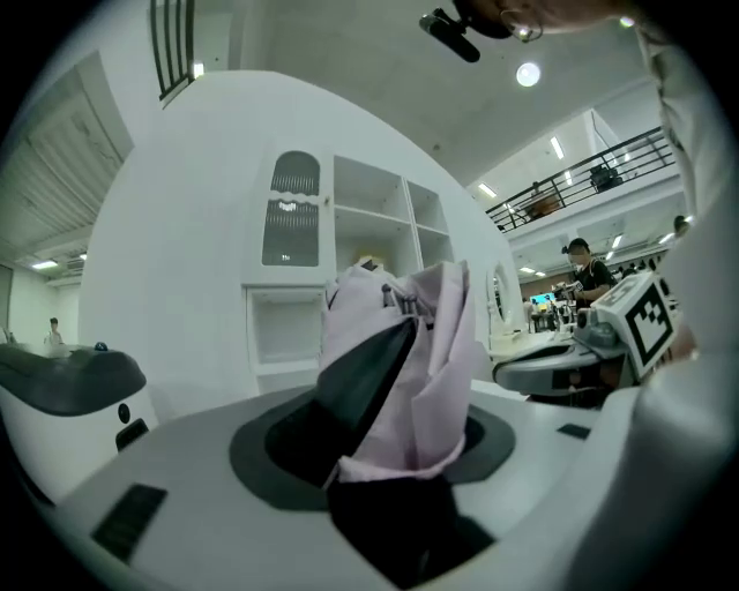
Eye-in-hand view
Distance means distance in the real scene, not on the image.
pixel (367, 139) → pixel (432, 204) length:
82.0 centimeters.
pixel (493, 239) or pixel (367, 139) in front:
Pixel (367, 139).
pixel (337, 170) depth value:
75.7 centimeters.
pixel (512, 290) z distance from camera:
171.5 centimeters.
pixel (291, 252) z-depth:
51.8 centimeters.
estimated depth of pixel (432, 204):
100.5 centimeters.
pixel (425, 244) depth (from camera):
98.0 centimeters.
